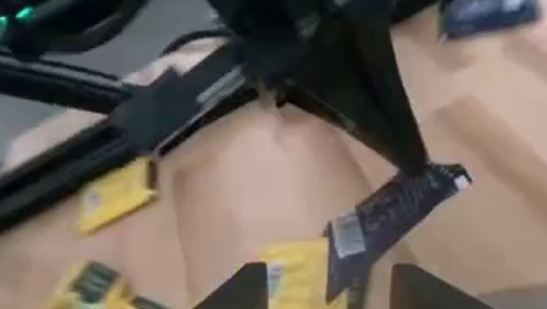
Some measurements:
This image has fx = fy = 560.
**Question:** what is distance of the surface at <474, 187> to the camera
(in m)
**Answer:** 0.328 m

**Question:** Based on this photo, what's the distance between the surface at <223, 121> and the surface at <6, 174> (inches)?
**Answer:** 9.5 in

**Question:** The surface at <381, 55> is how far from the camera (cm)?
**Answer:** 23.2 cm

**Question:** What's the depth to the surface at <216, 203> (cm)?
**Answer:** 41.8 cm

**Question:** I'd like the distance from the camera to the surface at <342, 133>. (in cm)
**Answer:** 41.7 cm

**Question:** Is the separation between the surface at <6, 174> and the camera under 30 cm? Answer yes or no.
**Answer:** No

